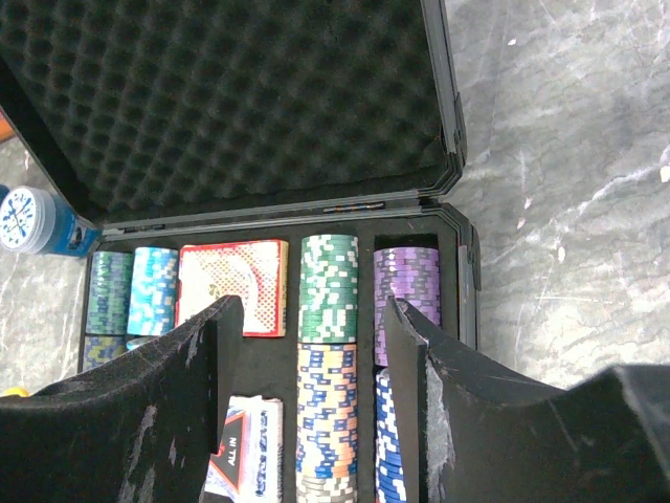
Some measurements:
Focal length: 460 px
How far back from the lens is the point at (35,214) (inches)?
16.5 inches.
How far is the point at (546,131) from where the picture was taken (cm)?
30.2 centimetres.
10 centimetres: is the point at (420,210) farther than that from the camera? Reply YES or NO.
YES.
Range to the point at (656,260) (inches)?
10.5 inches.
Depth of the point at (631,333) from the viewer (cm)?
26.8 centimetres.
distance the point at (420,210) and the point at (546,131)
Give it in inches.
4.2 inches.
